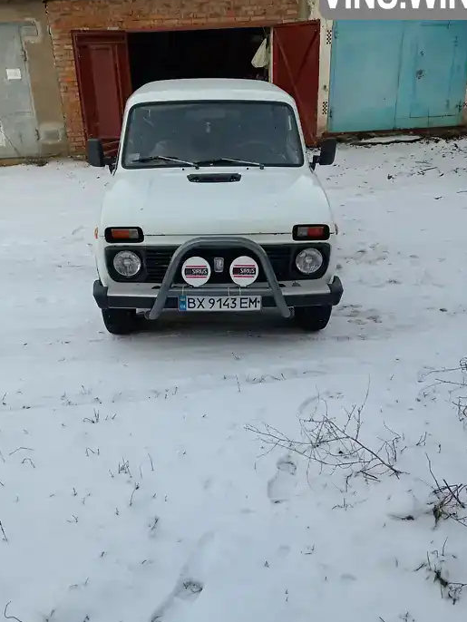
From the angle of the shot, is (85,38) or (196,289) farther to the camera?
(85,38)

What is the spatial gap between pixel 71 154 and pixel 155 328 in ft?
25.0

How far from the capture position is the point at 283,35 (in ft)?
32.2

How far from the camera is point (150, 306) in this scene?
3.51 metres

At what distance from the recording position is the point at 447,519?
2335 mm

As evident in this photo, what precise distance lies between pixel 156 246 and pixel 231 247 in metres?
0.50

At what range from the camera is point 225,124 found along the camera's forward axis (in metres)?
4.23

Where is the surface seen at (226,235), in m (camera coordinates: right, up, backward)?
(-0.05, 0.49, -3.36)

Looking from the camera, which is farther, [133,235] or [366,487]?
[133,235]

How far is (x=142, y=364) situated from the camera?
11.9 feet

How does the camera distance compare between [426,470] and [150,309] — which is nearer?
[426,470]

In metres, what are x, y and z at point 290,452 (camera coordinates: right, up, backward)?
(0.30, -0.76, -2.74)

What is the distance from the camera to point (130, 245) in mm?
3419

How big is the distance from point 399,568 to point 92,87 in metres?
9.89

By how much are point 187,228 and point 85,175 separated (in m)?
6.86

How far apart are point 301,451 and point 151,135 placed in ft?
9.31

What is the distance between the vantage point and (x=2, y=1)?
9143 millimetres

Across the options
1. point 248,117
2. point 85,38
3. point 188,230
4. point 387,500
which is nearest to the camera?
point 387,500

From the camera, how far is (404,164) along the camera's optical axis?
9798 mm

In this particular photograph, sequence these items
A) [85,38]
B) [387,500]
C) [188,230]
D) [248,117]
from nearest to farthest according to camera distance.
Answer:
1. [387,500]
2. [188,230]
3. [248,117]
4. [85,38]

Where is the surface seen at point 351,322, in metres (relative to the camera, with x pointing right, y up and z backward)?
(0.97, -0.09, -4.29)

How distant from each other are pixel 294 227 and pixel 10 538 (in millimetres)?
2405

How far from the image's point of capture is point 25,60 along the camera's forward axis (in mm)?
9655
